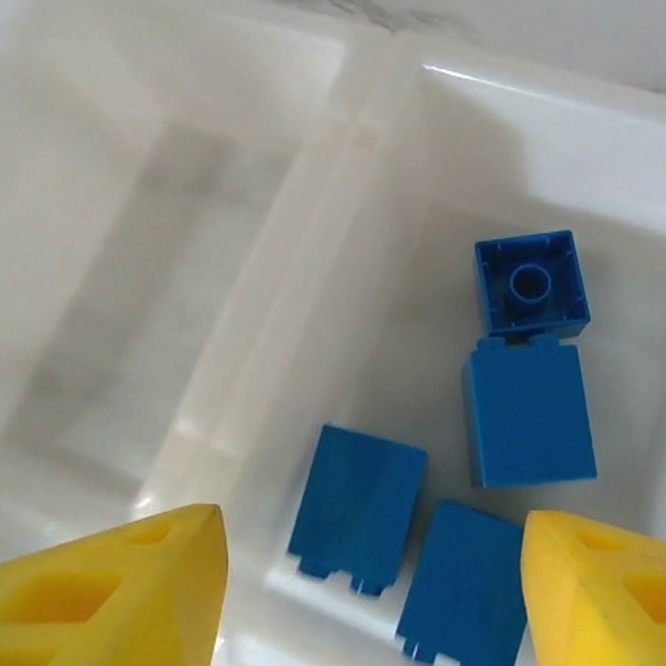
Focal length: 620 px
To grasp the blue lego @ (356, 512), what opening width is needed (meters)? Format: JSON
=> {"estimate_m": 0.031}
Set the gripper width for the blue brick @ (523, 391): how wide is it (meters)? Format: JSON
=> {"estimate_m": 0.033}
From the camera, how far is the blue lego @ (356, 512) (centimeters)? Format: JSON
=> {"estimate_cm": 17.5}
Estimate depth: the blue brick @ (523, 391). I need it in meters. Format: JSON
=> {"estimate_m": 0.179}
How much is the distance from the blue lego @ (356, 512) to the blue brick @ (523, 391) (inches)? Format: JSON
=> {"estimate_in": 2.3}
